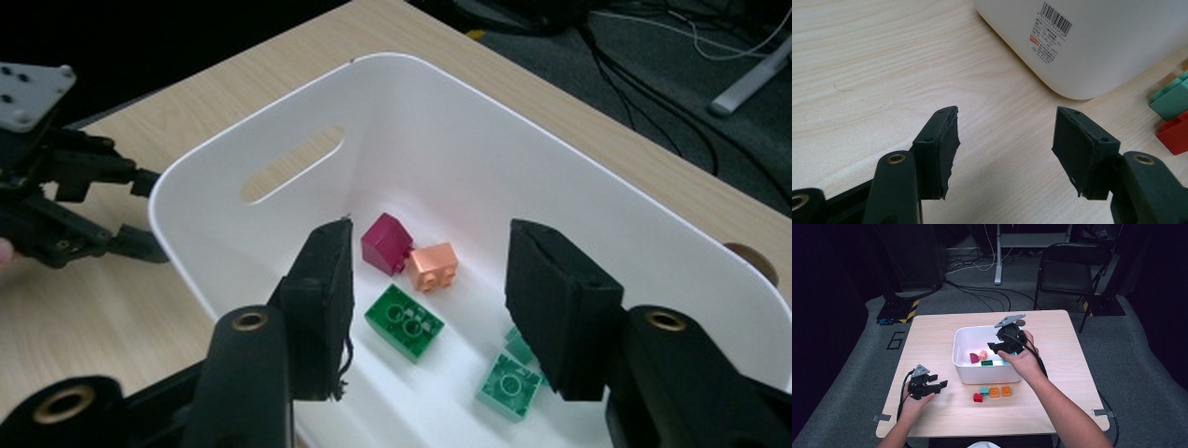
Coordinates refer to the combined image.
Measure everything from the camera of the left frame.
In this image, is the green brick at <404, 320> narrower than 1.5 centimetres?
no
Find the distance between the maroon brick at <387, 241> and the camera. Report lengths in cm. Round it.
31 centimetres
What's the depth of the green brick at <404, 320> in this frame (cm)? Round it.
28 centimetres
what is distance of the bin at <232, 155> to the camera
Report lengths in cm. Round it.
23 centimetres
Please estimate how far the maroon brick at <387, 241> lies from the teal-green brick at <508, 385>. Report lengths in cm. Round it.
13 centimetres
